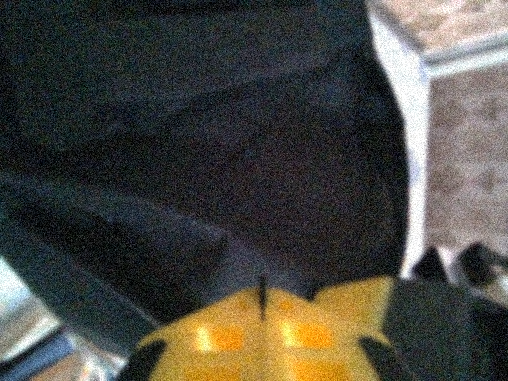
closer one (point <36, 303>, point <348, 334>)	point <348, 334>
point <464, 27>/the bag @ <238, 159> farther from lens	point <464, 27>
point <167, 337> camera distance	6.6 centimeters
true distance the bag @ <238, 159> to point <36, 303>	15.5 centimeters
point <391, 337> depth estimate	12.2 centimeters
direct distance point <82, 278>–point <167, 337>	8.4 centimeters
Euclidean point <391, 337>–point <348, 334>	7.3 centimeters
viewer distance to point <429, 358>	11.7 centimeters
